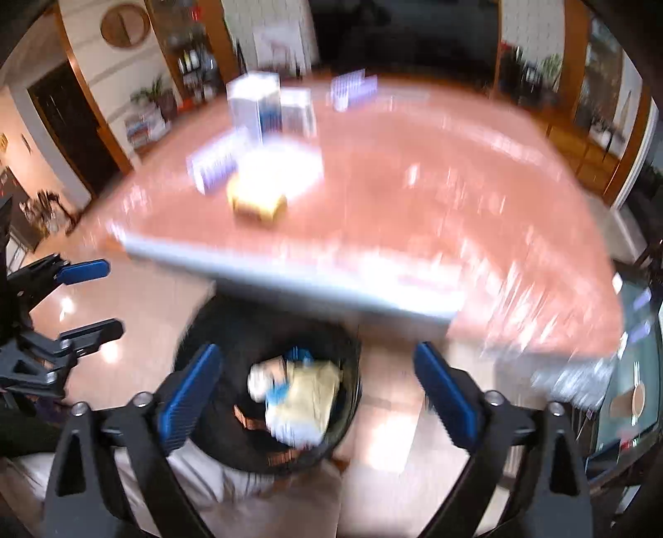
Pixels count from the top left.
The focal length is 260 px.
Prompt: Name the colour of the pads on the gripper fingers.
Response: Blue

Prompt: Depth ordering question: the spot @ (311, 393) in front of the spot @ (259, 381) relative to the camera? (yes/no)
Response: yes

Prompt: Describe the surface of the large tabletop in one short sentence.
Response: It looks shiny and wrinkled, with streaks of reflected light.

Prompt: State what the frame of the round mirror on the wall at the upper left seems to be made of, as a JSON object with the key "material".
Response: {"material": "wood"}

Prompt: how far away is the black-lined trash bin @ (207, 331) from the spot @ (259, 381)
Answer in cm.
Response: roughly 13.1 centimetres

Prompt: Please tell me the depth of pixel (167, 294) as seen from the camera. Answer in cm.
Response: roughly 109.2 centimetres

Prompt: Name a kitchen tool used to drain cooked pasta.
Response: A colander

